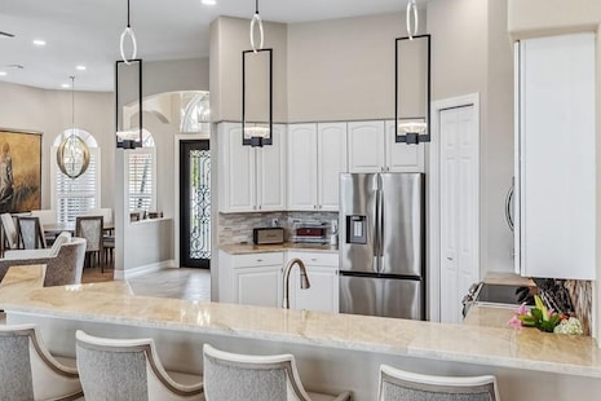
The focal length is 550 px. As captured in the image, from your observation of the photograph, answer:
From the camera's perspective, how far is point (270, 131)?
6.04 metres

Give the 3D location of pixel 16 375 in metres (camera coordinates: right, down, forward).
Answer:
(-1.31, 0.81, 2.65)

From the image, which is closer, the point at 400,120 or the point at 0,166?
the point at 400,120

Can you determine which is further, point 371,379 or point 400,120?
point 400,120

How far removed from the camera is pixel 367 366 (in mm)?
2382

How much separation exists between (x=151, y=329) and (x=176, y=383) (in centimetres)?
43

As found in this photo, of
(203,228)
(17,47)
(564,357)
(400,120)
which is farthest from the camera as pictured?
(203,228)

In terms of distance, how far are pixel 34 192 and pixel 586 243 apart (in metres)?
10.8

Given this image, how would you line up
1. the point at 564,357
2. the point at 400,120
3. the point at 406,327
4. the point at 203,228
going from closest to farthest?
1. the point at 564,357
2. the point at 406,327
3. the point at 400,120
4. the point at 203,228

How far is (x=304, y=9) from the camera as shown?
225 inches

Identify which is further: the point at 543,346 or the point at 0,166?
the point at 0,166

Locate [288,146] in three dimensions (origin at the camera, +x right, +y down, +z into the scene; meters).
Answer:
(-0.13, -0.62, 6.31)

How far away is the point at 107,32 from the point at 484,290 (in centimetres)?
539

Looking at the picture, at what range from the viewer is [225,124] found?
238 inches

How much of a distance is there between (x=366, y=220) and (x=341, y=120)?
1241 mm

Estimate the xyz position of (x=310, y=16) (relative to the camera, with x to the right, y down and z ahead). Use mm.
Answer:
(116, -2020, 5938)

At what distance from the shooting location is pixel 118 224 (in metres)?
8.83

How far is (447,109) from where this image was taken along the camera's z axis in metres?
5.09

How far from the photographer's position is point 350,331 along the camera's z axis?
2.26 meters

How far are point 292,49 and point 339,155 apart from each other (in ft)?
4.46

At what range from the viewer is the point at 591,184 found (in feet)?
6.47

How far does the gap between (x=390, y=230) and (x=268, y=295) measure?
150 cm

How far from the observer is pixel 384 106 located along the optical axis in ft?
19.1
